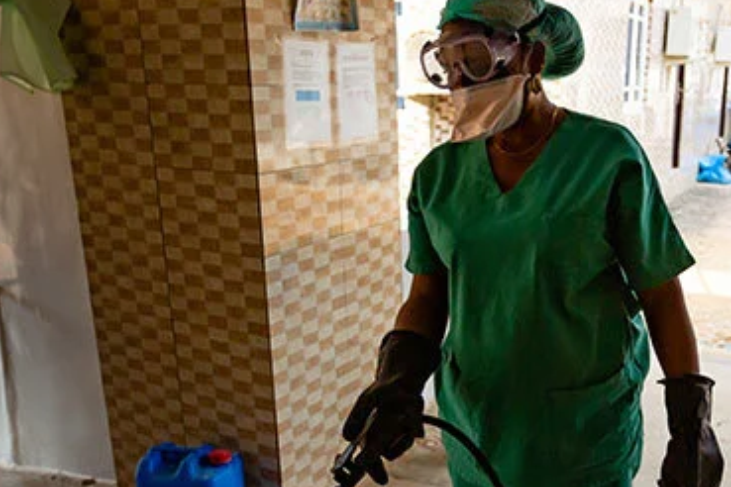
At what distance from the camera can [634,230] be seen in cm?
145

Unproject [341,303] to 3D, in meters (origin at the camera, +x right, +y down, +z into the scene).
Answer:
(-0.07, 0.23, 3.16)

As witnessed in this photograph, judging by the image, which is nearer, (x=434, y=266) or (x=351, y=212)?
(x=434, y=266)

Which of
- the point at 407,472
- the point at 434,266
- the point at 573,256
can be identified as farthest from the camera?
the point at 407,472

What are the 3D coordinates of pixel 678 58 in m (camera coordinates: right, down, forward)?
(3.72, -2.21, 9.79)

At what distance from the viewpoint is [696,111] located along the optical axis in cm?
1166

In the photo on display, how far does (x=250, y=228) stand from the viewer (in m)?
2.78

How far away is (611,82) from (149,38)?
555 centimetres

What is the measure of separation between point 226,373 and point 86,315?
735mm

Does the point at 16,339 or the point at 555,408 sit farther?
the point at 16,339

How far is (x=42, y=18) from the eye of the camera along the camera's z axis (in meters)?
2.93

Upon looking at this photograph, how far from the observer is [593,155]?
58.8 inches

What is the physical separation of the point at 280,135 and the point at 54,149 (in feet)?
3.06

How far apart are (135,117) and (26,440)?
158 centimetres

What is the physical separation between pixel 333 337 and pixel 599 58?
5007 mm

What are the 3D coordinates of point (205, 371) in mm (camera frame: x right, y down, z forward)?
(-519, 443, 2993)

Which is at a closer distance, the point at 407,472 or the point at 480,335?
the point at 480,335

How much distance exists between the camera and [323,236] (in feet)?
10.0

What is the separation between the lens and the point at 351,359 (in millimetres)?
3224

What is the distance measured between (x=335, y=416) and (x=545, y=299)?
1803mm

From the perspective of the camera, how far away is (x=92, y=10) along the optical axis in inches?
119

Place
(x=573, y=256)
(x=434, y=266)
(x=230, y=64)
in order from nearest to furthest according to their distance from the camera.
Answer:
(x=573, y=256)
(x=434, y=266)
(x=230, y=64)

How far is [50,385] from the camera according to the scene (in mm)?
3608
